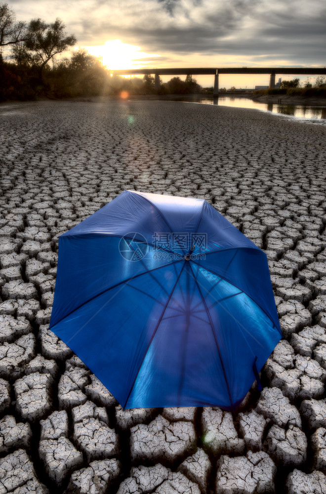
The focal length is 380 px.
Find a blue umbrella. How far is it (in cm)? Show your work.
Position in the image: (164, 303)
Edges: (71, 229), (257, 374)
Span in the image = √((257 − 71)² + (374 − 229)²) = 236 px
True span ≈ 95.3 cm
Depth = focal length × true span ÷ span in the image = 380 × 95.3 ÷ 236 = 153.4 cm
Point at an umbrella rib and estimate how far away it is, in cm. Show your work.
Position in the image: (214, 335)
Edges: (189, 263), (232, 406)
Span in the image = √((232 − 189)² + (406 − 263)²) = 149 px
True span ≈ 57.6 cm
Depth = focal length × true span ÷ span in the image = 380 × 57.6 ÷ 149 = 146.9 cm
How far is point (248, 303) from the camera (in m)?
1.592
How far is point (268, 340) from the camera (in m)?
1.667
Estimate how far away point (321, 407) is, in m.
1.785
